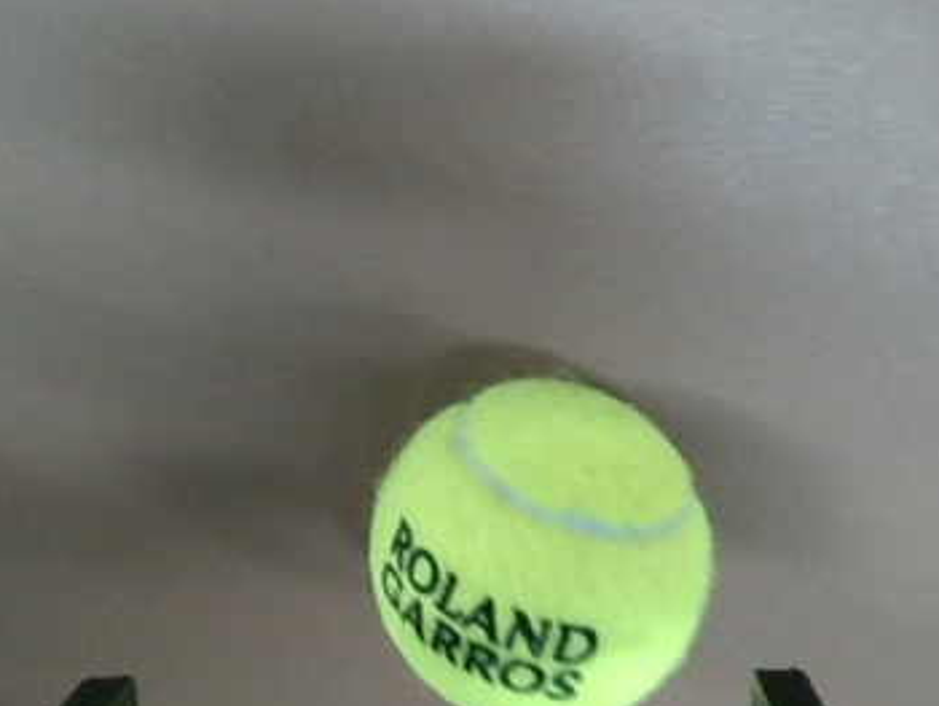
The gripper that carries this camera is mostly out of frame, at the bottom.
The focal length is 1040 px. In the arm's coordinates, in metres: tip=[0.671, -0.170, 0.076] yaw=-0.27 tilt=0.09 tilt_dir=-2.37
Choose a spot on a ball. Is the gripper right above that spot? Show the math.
Ball: at (543, 535)
Spot straight below the gripper: (458, 633)
Error right in the image ≈ 0.015 m
Error up in the image ≈ 0.018 m
Image right, in the arm's axes = (cos(yaw), sin(yaw)) = (cos(-0.27), sin(-0.27)) = (0.964, -0.267)
Image up, in the arm's axes = (-sin(yaw), cos(yaw)) = (0.267, 0.964)
Move = error right × image right + error up × image up = 0.015 × (0.964, -0.267) + 0.018 × (0.267, 0.964) = (0.019, 0.013) m
Target = tip + move = (0.671, -0.170) + (0.019, 0.013) = (0.690, -0.157) m
Distance to move = √(0.019² + 0.013²) = 0.023 m
Lined up (within 0.02 m)? 0.023 ≥ 0.02, so no
